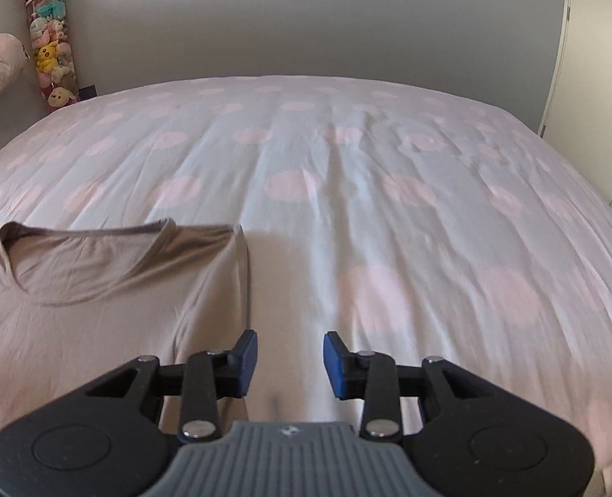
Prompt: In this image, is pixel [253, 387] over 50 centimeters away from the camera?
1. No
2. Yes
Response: 1.

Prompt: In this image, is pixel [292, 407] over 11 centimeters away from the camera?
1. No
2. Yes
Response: 2.

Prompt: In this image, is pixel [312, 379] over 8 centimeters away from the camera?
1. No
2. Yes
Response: 2.

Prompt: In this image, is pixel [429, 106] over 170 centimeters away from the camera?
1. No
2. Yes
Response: 1.

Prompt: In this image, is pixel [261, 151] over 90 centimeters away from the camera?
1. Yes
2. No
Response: 2.

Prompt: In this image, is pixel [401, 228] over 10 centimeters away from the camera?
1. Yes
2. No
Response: 1.

